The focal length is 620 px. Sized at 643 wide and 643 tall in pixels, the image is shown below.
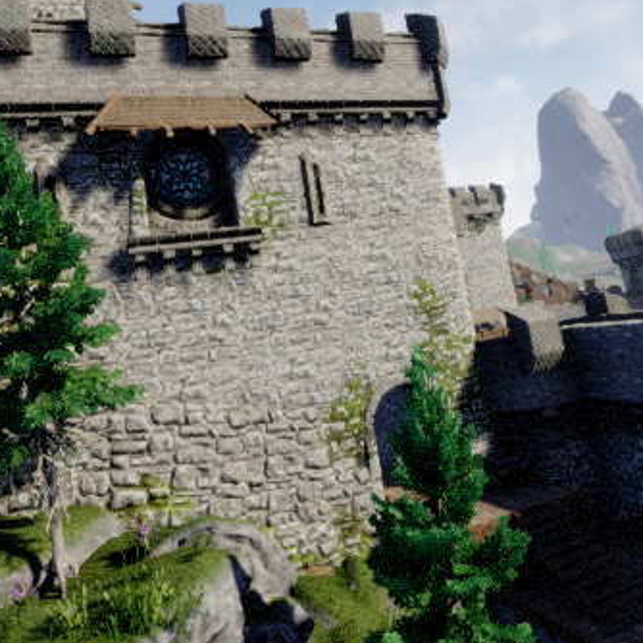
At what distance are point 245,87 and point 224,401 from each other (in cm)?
1036

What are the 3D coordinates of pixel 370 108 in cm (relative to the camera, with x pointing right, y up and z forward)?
(183, 794, 2186)

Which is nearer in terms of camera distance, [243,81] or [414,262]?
[243,81]

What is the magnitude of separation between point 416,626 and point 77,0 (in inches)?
983

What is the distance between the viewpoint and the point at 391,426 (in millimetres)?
27318

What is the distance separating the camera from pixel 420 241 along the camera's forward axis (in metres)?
22.6

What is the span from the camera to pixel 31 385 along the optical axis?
48.9 ft

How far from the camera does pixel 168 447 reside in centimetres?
1877

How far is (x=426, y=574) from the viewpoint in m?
13.8

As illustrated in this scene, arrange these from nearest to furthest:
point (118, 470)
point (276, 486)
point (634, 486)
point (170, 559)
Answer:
point (170, 559) → point (118, 470) → point (276, 486) → point (634, 486)

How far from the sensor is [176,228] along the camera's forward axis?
1996cm

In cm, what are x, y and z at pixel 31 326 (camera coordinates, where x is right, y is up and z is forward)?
(-669, 0, 1480)

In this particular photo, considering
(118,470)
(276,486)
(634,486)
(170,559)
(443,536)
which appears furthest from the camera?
(634,486)

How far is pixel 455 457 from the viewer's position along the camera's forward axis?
12.8 m

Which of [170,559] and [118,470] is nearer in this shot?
[170,559]

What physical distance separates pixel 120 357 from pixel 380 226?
31.9ft

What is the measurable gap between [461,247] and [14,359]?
52.2 metres

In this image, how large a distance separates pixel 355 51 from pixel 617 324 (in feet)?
43.6

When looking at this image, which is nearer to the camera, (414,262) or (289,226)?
(289,226)

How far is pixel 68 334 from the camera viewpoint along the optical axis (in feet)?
47.4

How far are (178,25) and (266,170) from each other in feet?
18.7

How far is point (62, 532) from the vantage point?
53.2 feet

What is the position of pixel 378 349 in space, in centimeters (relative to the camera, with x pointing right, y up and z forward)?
(199, -83, 2182)
